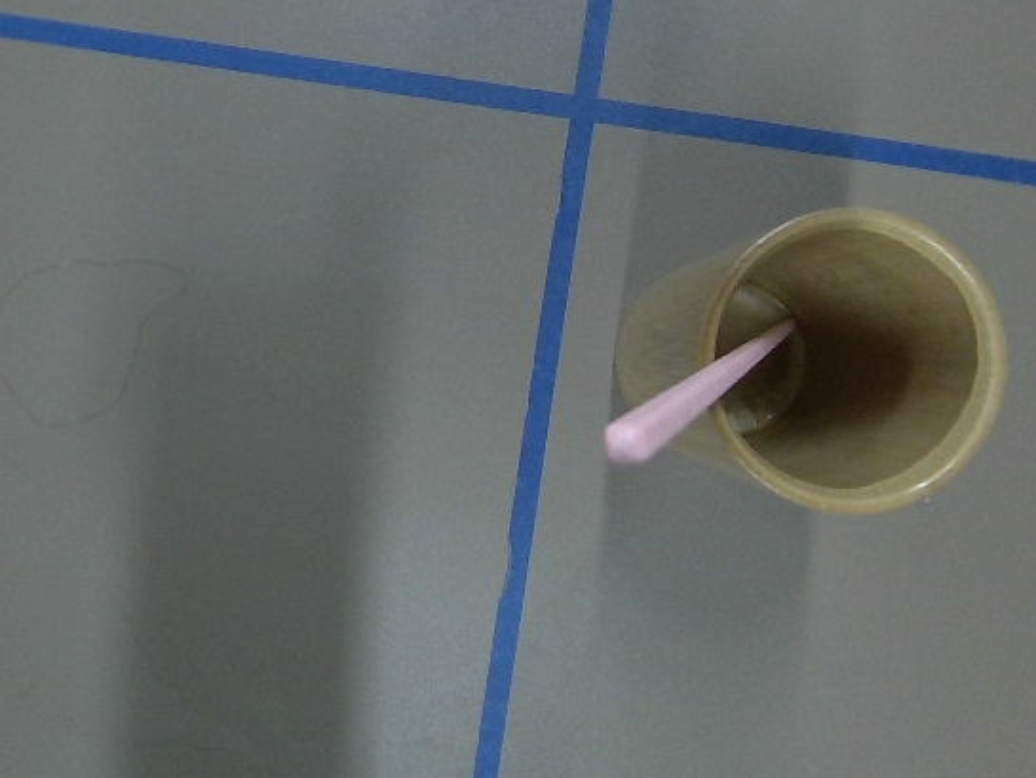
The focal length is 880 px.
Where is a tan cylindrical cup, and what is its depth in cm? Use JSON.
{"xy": [871, 406], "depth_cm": 28.8}
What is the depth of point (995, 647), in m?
0.359
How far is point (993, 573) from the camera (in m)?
0.360
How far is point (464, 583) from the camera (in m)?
0.361
